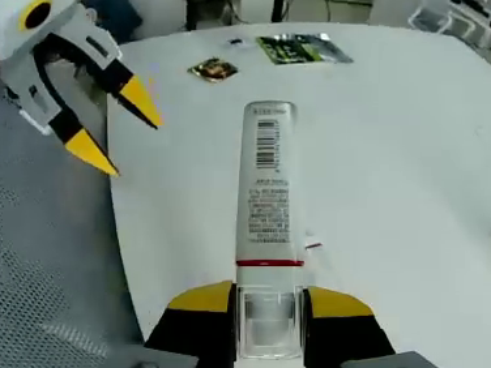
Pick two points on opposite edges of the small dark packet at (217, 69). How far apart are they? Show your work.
Actual span ≈ 7.5 cm
Edge pixels: (188, 69), (237, 69)
Span in pixels = 237 − 188 = 49 px
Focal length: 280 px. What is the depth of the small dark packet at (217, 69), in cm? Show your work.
Distance from the camera = focal length × actual span / span in pixels = 280 × 7.5 / 49 = 42.9 cm
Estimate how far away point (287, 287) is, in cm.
9.9
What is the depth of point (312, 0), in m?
3.075
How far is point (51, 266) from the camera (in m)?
0.164
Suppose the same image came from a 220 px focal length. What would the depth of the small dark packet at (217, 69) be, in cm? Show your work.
Distance from the camera = focal length × actual span / span in pixels = 220 × 7.5 / 49 = 33.7 cm
